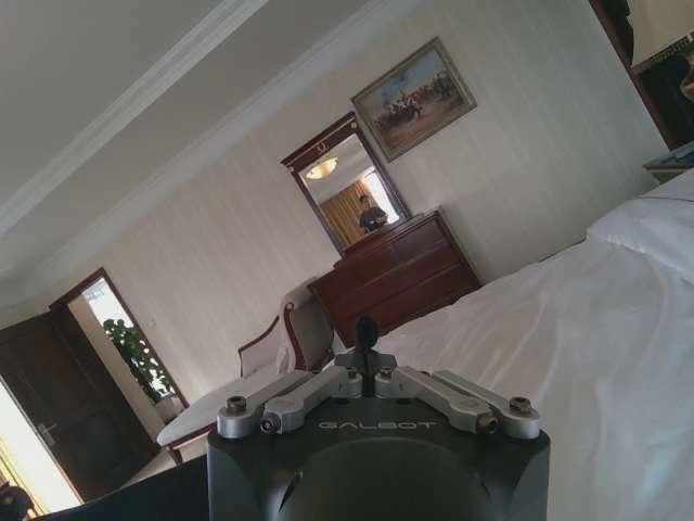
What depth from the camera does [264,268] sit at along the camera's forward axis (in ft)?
13.04

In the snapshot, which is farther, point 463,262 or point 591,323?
point 463,262

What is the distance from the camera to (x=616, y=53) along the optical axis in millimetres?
2915

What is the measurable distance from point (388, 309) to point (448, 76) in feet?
6.07

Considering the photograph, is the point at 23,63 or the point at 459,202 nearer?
the point at 23,63

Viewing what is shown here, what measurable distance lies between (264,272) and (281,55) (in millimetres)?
1859

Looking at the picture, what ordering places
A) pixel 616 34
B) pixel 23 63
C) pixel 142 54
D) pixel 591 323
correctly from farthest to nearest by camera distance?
pixel 616 34, pixel 142 54, pixel 23 63, pixel 591 323

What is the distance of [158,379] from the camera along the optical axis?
16.688 feet

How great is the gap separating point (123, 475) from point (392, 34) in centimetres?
492.6

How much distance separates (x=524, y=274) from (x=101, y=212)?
396.4 centimetres

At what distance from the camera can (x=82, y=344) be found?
4.74 m

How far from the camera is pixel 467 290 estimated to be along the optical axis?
3047 millimetres

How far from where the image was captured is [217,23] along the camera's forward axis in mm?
2585

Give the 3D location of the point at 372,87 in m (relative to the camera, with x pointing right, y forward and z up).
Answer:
(0.244, 3.399, 1.418)

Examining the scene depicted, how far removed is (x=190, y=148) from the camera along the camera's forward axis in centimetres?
383.3

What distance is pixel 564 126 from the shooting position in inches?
122.89

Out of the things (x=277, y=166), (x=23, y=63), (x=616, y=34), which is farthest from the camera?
(x=277, y=166)

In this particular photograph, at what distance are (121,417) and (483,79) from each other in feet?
16.20

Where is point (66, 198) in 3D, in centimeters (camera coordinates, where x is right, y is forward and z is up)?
(-223.5, 341.7, 53.5)

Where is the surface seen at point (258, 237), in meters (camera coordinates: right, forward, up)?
(-0.769, 3.924, 0.247)

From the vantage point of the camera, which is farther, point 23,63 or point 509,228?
point 509,228

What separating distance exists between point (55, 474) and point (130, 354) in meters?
1.41

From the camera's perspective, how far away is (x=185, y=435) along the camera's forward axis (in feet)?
11.87
